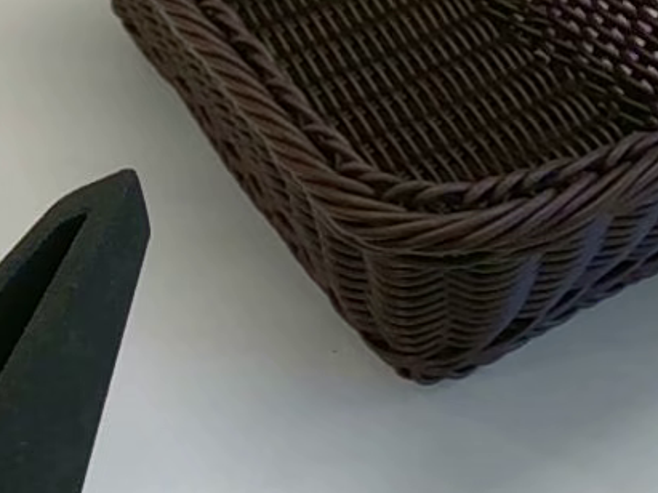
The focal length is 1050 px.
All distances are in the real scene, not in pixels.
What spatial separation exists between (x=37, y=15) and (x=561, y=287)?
0.985 ft

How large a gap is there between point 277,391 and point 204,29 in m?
0.122

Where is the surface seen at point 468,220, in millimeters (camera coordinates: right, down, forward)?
(37, -7, 272)

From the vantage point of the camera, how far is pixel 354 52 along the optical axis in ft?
1.564

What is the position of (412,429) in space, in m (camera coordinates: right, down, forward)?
(0.028, 0.061, 0.345)

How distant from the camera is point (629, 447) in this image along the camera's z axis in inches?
13.56

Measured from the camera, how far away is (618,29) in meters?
0.457

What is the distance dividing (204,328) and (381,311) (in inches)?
2.97

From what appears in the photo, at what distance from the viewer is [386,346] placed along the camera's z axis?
1.140 feet

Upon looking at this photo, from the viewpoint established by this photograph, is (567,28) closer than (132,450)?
No

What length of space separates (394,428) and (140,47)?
0.222m

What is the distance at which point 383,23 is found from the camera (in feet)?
1.621

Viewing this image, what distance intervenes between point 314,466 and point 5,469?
10.08 inches

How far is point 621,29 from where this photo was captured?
1.494ft

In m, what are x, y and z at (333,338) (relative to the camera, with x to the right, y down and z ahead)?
(0.002, 0.033, 0.371)

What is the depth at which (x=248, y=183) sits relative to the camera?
40.2 centimetres

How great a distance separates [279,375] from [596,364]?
113mm

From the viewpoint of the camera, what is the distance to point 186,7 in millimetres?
327

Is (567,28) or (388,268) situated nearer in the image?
(388,268)

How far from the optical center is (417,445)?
0.340 meters
